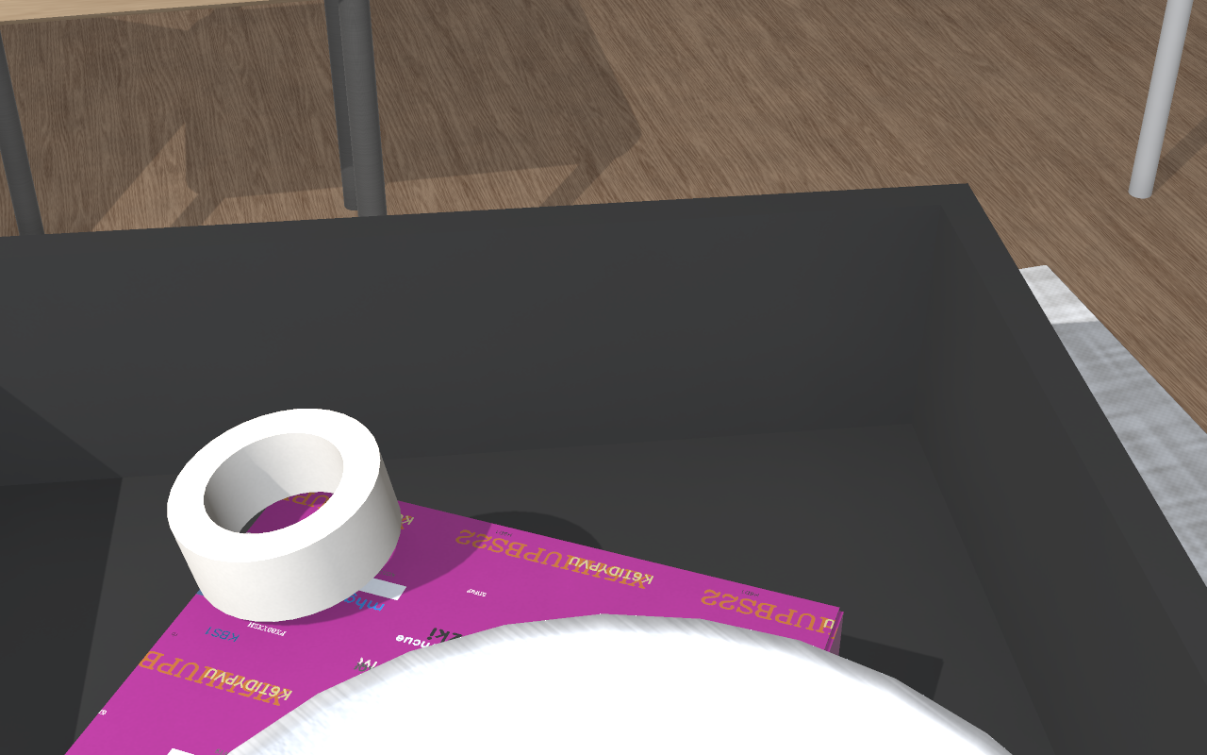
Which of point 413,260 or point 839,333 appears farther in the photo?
point 839,333

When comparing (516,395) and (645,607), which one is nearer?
(645,607)

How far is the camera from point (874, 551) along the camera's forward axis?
0.44 meters

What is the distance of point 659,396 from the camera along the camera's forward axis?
473 millimetres

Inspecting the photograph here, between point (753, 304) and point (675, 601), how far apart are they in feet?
0.35

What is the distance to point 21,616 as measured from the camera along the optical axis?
1.389ft

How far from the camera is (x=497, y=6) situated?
256.0 cm

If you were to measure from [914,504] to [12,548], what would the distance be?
239 mm

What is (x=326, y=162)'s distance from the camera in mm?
2157

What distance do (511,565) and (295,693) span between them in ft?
0.19

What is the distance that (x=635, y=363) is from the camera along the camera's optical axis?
466 mm

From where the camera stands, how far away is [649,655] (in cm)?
26.7

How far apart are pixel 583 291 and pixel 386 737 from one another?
20.2cm

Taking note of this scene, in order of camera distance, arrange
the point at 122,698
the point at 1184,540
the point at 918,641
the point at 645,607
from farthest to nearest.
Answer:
the point at 1184,540
the point at 918,641
the point at 645,607
the point at 122,698

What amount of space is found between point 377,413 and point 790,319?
0.380 feet

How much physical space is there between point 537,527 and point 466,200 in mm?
1654

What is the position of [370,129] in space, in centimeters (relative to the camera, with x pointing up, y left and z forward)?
(23.0, 21.7, 158.3)

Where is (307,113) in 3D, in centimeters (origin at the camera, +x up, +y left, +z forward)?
(35.1, 39.4, 226.9)

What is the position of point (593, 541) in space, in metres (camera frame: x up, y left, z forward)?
(-0.043, 0.003, 0.447)

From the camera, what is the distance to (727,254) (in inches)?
17.67

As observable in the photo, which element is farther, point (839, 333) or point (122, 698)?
point (839, 333)

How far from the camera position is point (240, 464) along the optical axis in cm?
39.1

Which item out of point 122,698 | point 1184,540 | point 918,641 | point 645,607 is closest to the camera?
point 122,698
